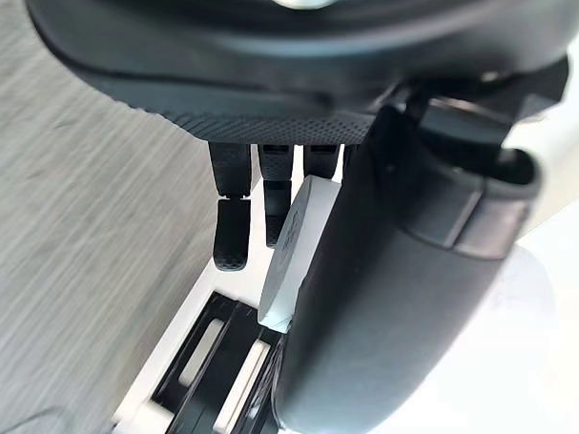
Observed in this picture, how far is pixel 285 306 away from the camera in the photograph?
0.117 metres

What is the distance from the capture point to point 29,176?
0.696 meters

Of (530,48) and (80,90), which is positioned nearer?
(530,48)

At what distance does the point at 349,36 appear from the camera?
0.039 metres

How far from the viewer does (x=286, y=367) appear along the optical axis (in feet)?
0.244

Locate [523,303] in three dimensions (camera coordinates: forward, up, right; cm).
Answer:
(16.9, -5.4, 14.4)

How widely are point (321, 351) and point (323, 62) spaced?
55 mm

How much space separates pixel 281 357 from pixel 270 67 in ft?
0.250

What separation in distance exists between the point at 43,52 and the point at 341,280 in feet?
2.879

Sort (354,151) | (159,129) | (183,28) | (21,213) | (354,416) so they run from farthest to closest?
1. (159,129)
2. (21,213)
3. (354,151)
4. (354,416)
5. (183,28)

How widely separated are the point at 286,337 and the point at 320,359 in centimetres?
2.5

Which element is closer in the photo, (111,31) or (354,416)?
(111,31)

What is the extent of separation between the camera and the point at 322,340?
5.9cm

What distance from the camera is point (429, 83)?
0.044m

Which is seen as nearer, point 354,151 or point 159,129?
point 354,151

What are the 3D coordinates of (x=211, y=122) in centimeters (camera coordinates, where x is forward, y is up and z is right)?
(8.2, 2.7, -2.2)

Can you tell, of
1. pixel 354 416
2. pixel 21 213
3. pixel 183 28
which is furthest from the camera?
pixel 21 213

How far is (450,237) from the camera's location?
0.043 metres

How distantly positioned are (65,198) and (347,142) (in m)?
0.934

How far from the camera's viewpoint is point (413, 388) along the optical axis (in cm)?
6.2

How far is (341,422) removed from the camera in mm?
71

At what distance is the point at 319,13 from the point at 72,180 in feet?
3.143

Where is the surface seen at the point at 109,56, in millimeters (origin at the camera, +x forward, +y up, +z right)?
(46, 25, -28)
